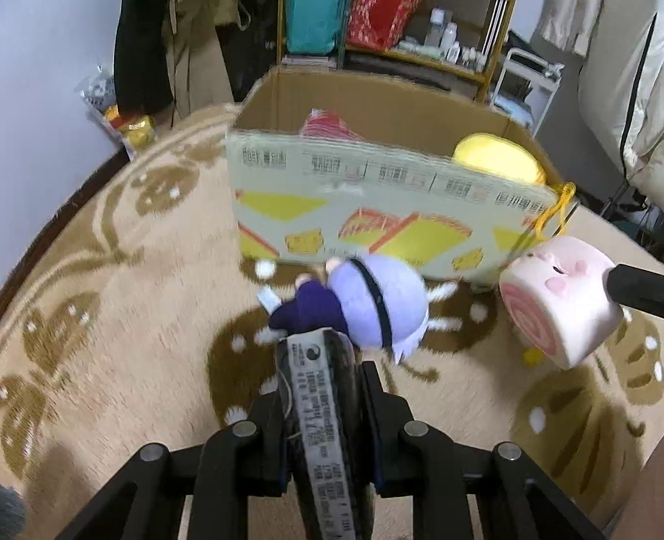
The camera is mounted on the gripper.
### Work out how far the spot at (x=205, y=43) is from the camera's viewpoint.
0.714 metres

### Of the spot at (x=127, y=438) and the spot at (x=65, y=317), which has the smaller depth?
The spot at (x=127, y=438)

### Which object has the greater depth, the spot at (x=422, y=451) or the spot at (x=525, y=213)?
The spot at (x=525, y=213)

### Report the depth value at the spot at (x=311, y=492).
0.066 metres

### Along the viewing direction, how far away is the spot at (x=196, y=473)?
0.061 metres

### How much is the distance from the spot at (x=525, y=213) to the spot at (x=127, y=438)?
0.312 metres

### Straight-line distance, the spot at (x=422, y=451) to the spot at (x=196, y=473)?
0.059 metres

